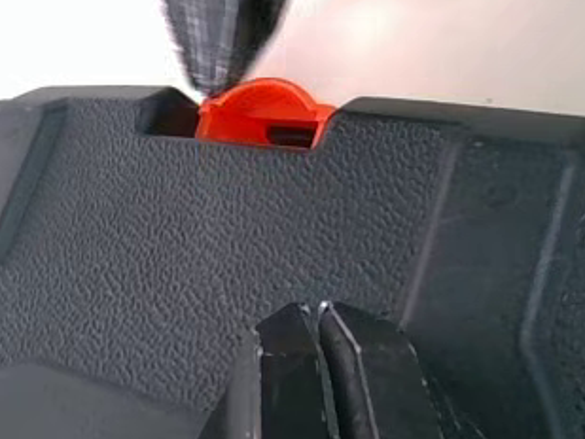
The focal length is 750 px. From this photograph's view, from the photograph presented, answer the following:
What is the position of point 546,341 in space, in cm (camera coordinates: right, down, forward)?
(3.2, 1.6, 9.6)

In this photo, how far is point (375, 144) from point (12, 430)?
77 millimetres

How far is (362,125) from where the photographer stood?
0.121m

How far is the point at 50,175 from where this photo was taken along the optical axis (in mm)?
148

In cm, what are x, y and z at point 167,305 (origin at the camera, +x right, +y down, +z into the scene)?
(-2.0, 1.4, 12.0)

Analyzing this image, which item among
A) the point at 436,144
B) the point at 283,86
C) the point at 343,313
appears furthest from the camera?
the point at 283,86

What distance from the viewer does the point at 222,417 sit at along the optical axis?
0.234 feet

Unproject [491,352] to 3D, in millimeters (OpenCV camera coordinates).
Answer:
(26, 17, 97)

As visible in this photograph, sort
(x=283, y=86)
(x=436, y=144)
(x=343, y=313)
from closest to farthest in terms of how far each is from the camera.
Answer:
(x=343, y=313)
(x=436, y=144)
(x=283, y=86)

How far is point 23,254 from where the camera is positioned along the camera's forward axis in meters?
0.140

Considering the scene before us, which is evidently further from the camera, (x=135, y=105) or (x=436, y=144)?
(x=135, y=105)

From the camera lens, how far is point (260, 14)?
5.37 inches

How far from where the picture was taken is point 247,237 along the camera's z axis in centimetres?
12.0

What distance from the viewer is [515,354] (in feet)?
0.314

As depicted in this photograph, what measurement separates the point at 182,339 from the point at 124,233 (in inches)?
1.01

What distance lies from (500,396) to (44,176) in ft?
0.321

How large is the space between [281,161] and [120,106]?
0.137 feet

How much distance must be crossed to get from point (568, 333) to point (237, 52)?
0.073 meters

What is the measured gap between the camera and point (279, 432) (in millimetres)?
65

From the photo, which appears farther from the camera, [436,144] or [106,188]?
[106,188]

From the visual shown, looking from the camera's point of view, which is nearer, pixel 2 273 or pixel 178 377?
pixel 178 377

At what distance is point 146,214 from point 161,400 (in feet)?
0.114

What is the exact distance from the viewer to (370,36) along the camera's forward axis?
194 mm
